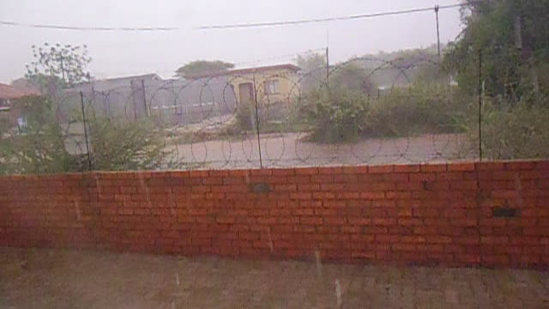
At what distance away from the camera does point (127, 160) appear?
4.88 meters

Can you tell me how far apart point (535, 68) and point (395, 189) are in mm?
2126

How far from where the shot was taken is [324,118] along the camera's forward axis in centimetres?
674

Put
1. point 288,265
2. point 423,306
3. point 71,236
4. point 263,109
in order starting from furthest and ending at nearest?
point 263,109 → point 71,236 → point 288,265 → point 423,306

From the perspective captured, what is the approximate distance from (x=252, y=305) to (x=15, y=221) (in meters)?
3.08

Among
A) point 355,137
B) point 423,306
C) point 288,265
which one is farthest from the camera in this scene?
point 355,137

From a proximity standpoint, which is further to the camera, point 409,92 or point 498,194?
point 409,92

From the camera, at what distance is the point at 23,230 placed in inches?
184

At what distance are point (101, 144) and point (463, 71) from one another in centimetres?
436

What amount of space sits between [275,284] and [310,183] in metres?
0.87

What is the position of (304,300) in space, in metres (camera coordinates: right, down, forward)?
(0.21, 1.04, 3.12)

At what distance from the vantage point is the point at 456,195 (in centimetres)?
337

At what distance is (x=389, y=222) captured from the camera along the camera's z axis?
3541 mm

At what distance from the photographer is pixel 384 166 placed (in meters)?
3.49

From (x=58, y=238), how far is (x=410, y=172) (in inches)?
140

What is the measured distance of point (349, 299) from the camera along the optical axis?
308 centimetres

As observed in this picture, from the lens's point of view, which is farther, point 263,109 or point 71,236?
point 263,109

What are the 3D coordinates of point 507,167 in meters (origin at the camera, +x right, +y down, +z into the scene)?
(1.73, 0.10, 3.25)

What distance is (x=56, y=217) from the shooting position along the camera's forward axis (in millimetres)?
4492

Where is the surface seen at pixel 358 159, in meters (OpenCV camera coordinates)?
(1.07, 0.06, 5.61)

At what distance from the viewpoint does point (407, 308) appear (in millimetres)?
2889

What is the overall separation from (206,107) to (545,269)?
3.86 meters

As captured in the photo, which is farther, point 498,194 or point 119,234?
point 119,234
